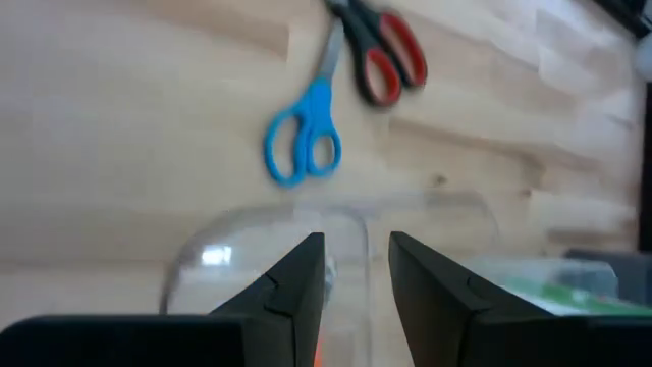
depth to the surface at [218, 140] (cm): 21.5
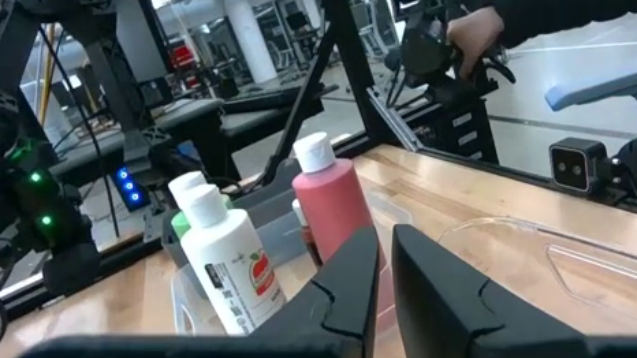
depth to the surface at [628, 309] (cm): 29.5
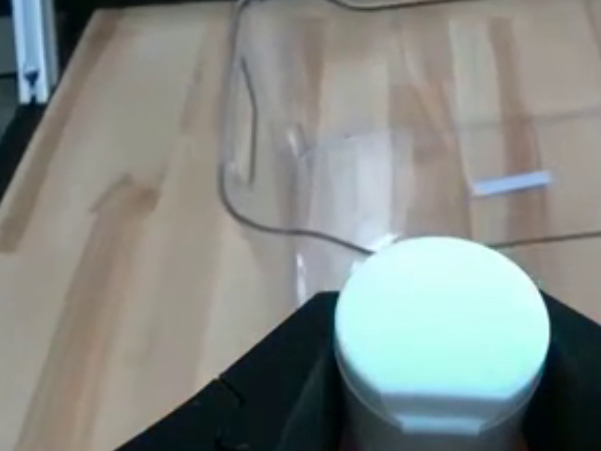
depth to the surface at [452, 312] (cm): 9.0
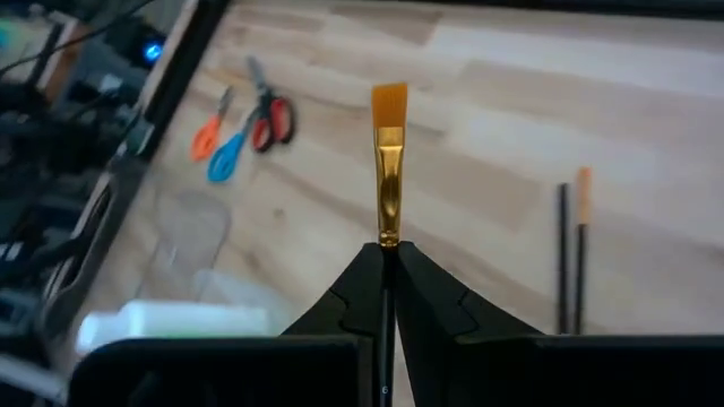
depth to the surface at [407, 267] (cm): 8.8
